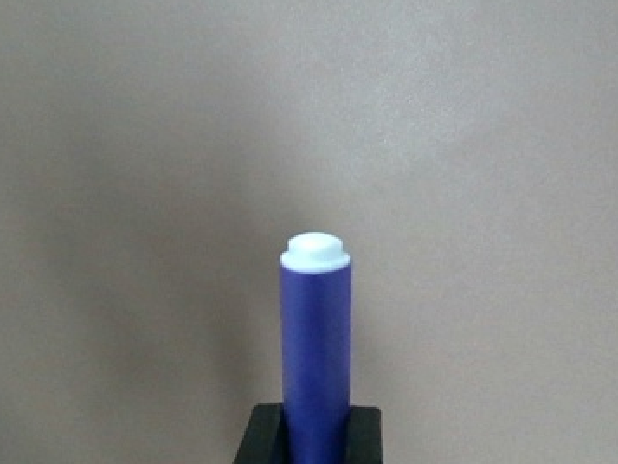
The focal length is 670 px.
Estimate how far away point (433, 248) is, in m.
0.292
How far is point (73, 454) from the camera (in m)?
0.291
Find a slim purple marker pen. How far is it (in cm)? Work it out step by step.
Position in the image: (314, 362)
Opposite edges: (284, 417), (347, 417)
Size in pixels = 347 − 284 = 63 px
True size ≈ 1.4 cm
Depth = focal length × true size ÷ size in pixels = 670 × 1.4 ÷ 63 = 14.9 cm
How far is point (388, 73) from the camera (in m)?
0.282
